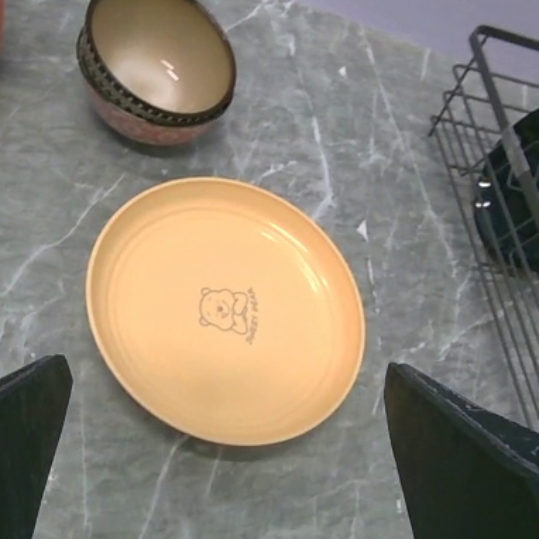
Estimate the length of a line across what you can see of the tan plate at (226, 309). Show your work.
Actual span: about 19.7 cm
Edges: (121, 208), (328, 415)
Span in the image = sqrt((328 - 121)^2 + (415 - 208)^2) = 293 px
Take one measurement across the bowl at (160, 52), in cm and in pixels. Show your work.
Actual span: about 11.2 cm
Edges: (86, 16), (233, 90)
Span in the image = sqrt((233 - 86)^2 + (90 - 16)^2) = 165 px
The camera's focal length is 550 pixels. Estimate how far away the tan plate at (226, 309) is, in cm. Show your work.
Depth = focal length * actual span / span in the image = 550 * 19.7 / 293 = 37.0 cm
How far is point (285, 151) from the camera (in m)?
0.492
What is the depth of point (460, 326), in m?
0.479
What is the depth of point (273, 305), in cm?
41.1
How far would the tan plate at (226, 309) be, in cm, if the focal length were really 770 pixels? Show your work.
Depth = focal length * actual span / span in the image = 770 * 19.7 / 293 = 51.8 cm
